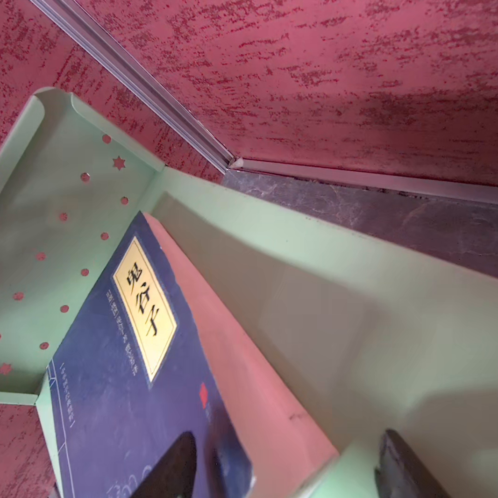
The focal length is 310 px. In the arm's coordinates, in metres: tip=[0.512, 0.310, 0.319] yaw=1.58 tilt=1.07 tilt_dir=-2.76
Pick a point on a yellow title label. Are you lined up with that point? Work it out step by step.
Yellow title label: pixel (145, 300)
Spot straight below the gripper: (290, 454)
Error right in the picture ≈ -0.089 m
Error up in the picture ≈ 0.068 m
Picture right, in the arm's axes = (cos(yaw), sin(yaw)) = (cos(1.58), sin(1.58)) = (-0.009, 1.000)
Picture up, in the arm's axes = (-sin(yaw), cos(yaw)) = (-1.000, -0.009)
Move = error right · picture right + error up · picture up = -0.089 · (-0.009, 1.000) + 0.068 · (-1.000, -0.009) = (-0.067, -0.090) m
Goal = tip + move = (0.512, 0.310) + (-0.067, -0.090) = (0.445, 0.220) m
Length of the move = √((-0.067)² + (-0.090)²) = 0.112 m
Lined up (within 0.02 m)? 0.112 ≥ 0.02, so no
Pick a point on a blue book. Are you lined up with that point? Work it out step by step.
Blue book: pixel (133, 384)
Spot straight below the gripper: (290, 454)
Error right in the picture ≈ -0.091 m
Error up in the picture ≈ 0.028 m
Picture right, in the arm's axes = (cos(yaw), sin(yaw)) = (cos(1.58), sin(1.58)) = (-0.009, 1.000)
Picture up, in the arm's axes = (-sin(yaw), cos(yaw)) = (-1.000, -0.009)
Move = error right · picture right + error up · picture up = -0.091 · (-0.009, 1.000) + 0.028 · (-1.000, -0.009) = (-0.027, -0.091) m
Goal = tip + move = (0.512, 0.310) + (-0.027, -0.091) = (0.485, 0.219) m
Length of the move = √((-0.027)² + (-0.091)²) = 0.095 m
Lined up (within 0.02 m)? 0.095 ≥ 0.02, so no
